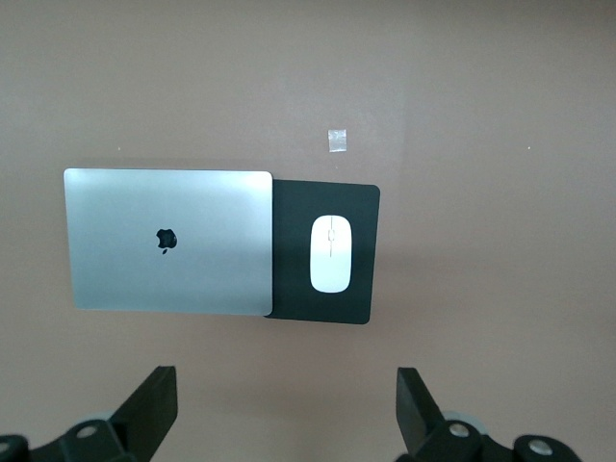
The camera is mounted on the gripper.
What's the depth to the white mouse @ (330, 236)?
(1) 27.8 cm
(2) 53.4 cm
2
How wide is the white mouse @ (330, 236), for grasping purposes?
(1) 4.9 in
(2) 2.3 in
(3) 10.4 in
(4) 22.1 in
2
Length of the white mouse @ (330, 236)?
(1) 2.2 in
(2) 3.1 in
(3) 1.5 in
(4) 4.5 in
4
